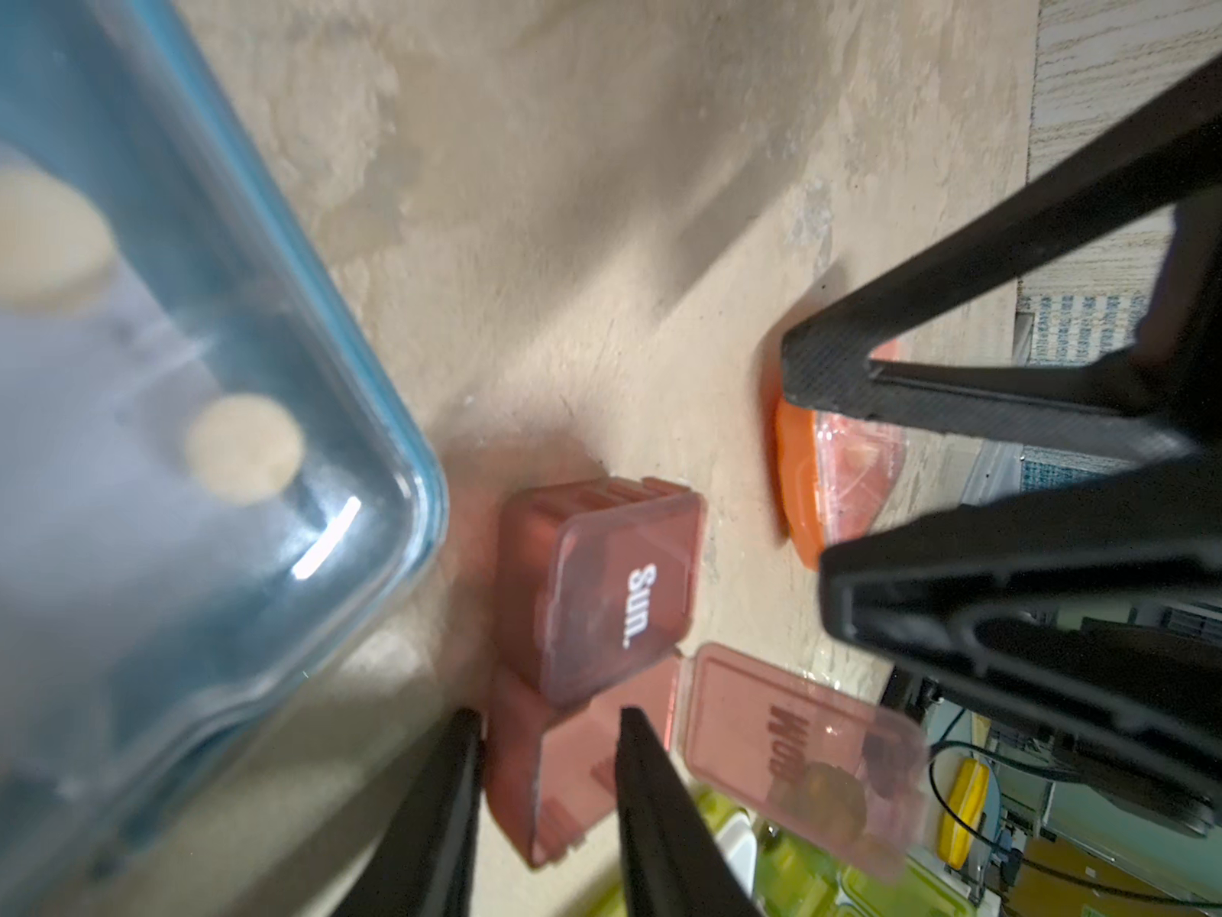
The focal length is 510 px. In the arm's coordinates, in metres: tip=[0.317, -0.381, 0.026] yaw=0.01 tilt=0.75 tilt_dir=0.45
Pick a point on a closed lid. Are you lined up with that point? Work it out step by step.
Closed lid: pixel (627, 605)
Going straight down, the gripper lands at: (554, 735)
Gap right in the picture ≈ 0.010 m
Gap up in the picture ≈ 0.024 m
Picture right, in the arm's axes = (cos(yaw), sin(yaw)) = (cos(0.01), sin(0.01)) = (1.000, 0.010)
Picture up, in the arm's axes = (-sin(yaw), cos(yaw)) = (-0.010, 1.000)
Move = gap right * picture right + gap up * picture up = 0.010 * (1.000, 0.010) + 0.024 * (-0.010, 1.000) = (0.010, 0.024) m
New position = tip + move = (0.317, -0.381) + (0.010, 0.024) = (0.327, -0.357) m
Length of the move = sqrt(0.010^2 + 0.024^2) = 0.026 m
Lined up (within 0.02 m)? 0.026 >= 0.02, so no
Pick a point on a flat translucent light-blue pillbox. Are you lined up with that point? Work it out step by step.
Flat translucent light-blue pillbox: pixel (124, 399)
Going straight down, the gripper lands at: (554, 735)
Gap right in the picture ≈ -0.054 m
Gap up in the picture ≈ 0.062 m
Picture right, in the arm's axes = (cos(yaw), sin(yaw)) = (cos(0.01), sin(0.01)) = (1.000, 0.010)
Picture up, in the arm's axes = (-sin(yaw), cos(yaw)) = (-0.010, 1.000)
Move = gap right * picture right + gap up * picture up = -0.054 * (1.000, 0.010) + 0.062 * (-0.010, 1.000) = (-0.055, 0.061) m
New position = tip + move = (0.317, -0.381) + (-0.055, 0.061) = (0.262, -0.320) m
Length of the move = sqrt((-0.055)^2 + 0.061^2) = 0.082 m
Lined up (within 0.02 m)? 0.082 >= 0.02, so no
